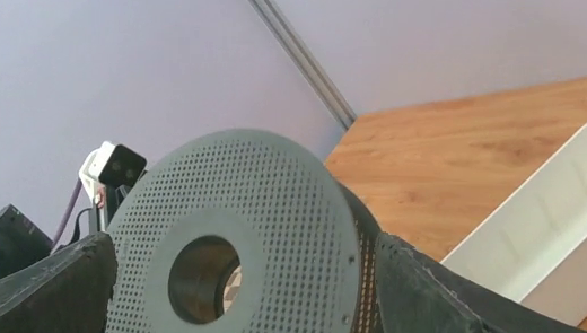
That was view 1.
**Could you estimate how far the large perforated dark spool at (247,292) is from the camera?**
I'd estimate 26.7 cm.

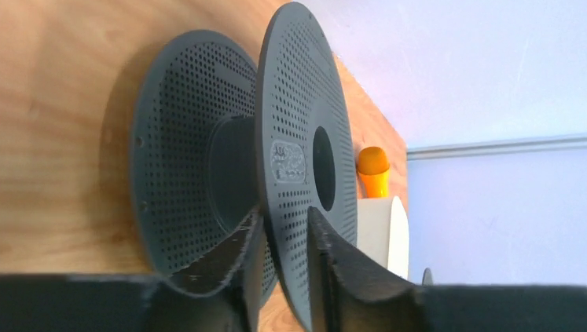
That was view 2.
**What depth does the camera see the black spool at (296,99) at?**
The depth is 17.4 cm.

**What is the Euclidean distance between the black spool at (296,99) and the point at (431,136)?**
It comes to 76.4 cm.

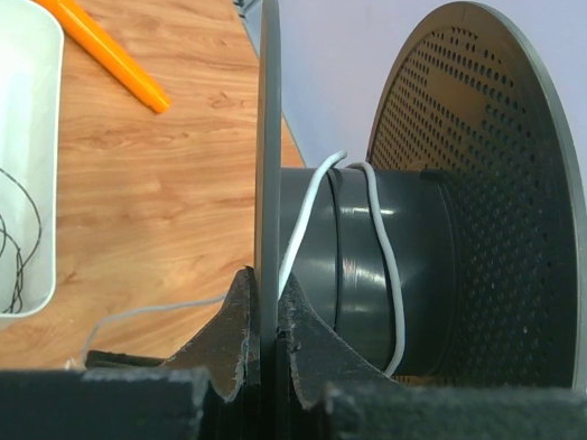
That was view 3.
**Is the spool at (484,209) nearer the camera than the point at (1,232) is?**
yes

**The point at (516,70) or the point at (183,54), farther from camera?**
The more distant is the point at (183,54).

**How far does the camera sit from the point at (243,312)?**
Maybe 10.7 cm.

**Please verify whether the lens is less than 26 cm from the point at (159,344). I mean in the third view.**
no

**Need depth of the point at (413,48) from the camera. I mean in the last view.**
Depth: 20.3 cm.

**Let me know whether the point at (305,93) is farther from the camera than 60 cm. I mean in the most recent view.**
yes

